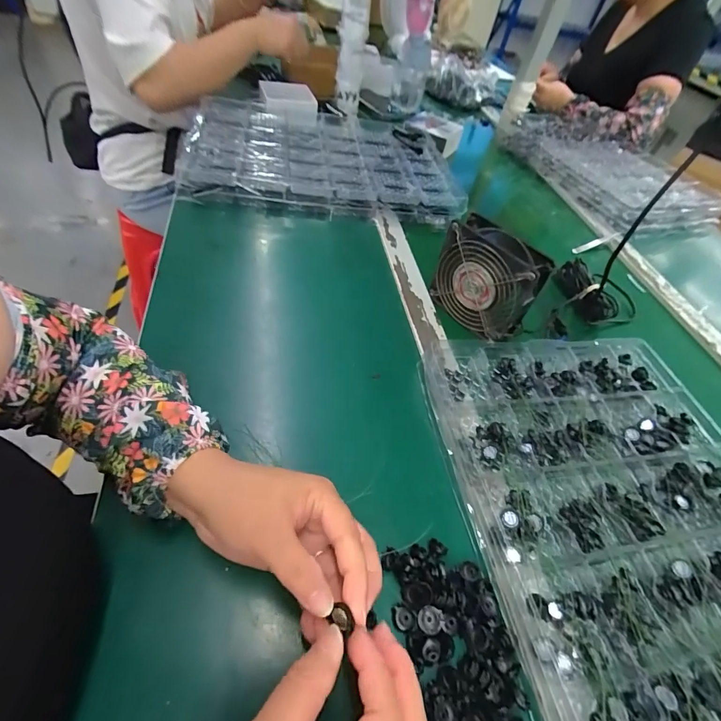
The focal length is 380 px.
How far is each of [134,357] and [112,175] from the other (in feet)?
2.940

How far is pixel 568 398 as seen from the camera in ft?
1.347

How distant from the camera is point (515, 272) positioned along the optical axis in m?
0.414

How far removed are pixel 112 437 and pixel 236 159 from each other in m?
0.512

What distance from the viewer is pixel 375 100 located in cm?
103.0

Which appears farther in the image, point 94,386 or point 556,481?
point 556,481

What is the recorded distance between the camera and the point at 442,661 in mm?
254

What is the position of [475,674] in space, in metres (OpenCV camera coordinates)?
(0.076, 0.207, 0.248)

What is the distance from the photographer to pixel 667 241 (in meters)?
0.809

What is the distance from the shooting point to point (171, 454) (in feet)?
0.793

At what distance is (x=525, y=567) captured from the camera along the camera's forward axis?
0.956ft

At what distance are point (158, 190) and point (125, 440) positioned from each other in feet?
2.881

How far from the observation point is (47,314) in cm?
26.0

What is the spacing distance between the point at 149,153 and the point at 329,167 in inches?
20.99

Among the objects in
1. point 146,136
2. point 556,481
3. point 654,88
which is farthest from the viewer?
point 654,88

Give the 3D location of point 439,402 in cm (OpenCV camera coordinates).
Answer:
(8.3, 4.4, 39.1)

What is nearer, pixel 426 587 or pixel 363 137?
pixel 426 587

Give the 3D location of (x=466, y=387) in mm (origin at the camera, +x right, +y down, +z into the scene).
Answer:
(110, 28, 389)

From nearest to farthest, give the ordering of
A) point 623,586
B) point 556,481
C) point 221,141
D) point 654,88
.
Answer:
point 623,586, point 556,481, point 221,141, point 654,88

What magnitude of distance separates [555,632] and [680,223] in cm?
87.8

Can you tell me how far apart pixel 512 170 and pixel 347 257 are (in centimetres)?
72.7

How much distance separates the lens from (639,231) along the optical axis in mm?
743

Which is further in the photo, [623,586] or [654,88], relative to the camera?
[654,88]
